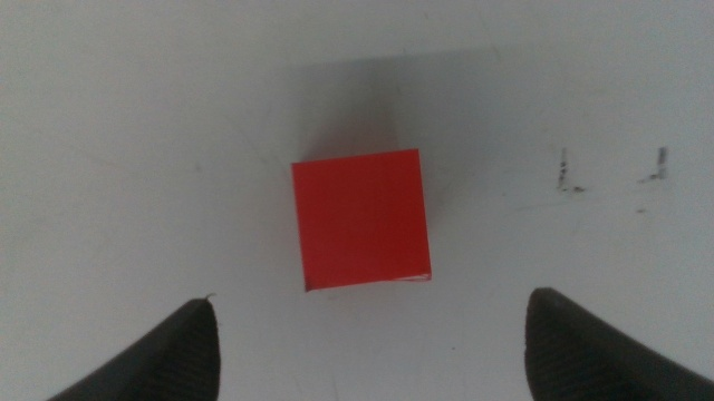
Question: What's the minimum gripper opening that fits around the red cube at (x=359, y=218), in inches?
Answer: about 1.9in

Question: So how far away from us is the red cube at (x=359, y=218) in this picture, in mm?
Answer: about 187mm

